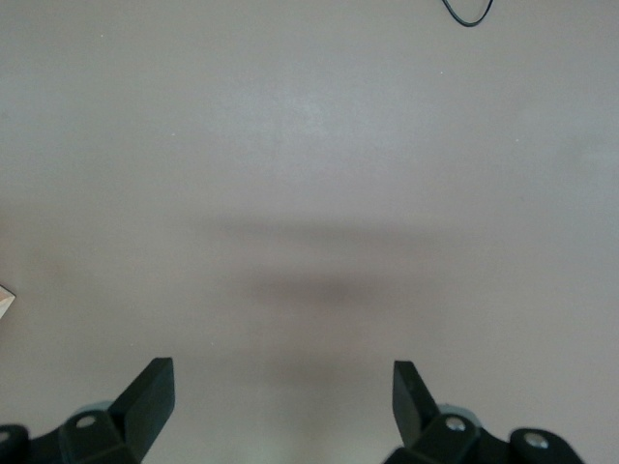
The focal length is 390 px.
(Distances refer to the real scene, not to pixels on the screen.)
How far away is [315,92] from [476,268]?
0.355m

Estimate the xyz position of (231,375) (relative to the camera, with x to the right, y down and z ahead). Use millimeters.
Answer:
(-135, 237, 622)

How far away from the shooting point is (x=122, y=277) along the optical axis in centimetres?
59.1

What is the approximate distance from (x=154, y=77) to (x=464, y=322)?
1.922 ft

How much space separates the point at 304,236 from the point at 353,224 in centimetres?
7.6

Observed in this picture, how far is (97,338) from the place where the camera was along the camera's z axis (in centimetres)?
61.2

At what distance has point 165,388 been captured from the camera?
0.132m

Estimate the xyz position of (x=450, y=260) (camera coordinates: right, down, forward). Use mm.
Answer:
(206, 48, 586)

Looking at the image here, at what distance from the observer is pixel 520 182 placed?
1.846 feet

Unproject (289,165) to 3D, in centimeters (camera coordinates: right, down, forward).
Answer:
(-3.7, -9.2, 55.7)

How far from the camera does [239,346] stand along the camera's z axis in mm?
613

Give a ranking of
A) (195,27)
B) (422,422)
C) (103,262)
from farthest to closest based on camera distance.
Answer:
(103,262)
(195,27)
(422,422)

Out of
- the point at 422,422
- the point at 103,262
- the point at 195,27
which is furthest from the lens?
the point at 103,262

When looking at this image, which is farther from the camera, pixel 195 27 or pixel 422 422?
pixel 195 27

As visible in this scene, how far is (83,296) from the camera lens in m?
0.599

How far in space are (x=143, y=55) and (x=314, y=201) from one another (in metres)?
0.310

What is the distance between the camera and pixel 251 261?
587mm

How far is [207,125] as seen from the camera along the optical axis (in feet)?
1.791

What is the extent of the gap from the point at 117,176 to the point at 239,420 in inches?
16.95

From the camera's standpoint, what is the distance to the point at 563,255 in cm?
58.5

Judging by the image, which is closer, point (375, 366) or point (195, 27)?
point (195, 27)

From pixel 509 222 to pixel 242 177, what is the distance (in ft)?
1.317
